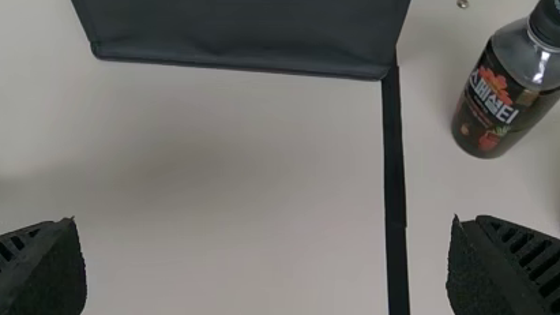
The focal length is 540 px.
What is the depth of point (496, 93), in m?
0.433
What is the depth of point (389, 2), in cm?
45.5
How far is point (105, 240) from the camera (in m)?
0.450
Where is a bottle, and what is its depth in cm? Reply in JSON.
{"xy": [532, 59], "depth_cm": 40.1}
